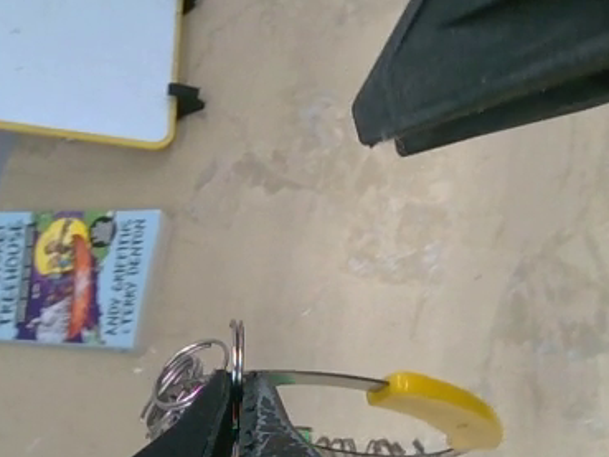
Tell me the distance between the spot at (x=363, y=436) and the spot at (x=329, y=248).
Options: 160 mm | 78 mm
160 mm
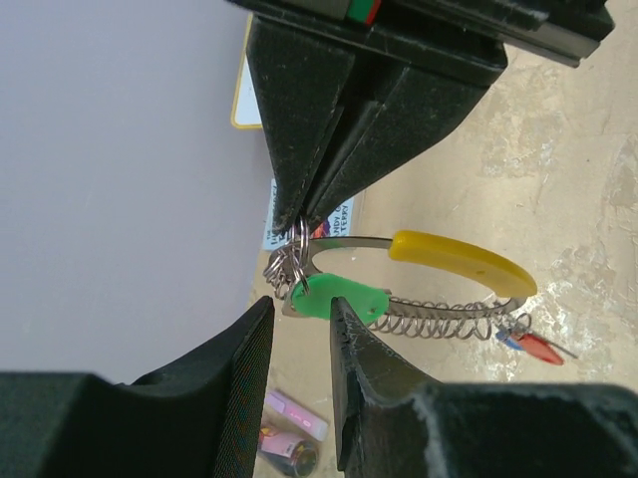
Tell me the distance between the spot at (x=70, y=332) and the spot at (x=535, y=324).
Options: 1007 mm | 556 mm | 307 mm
556 mm
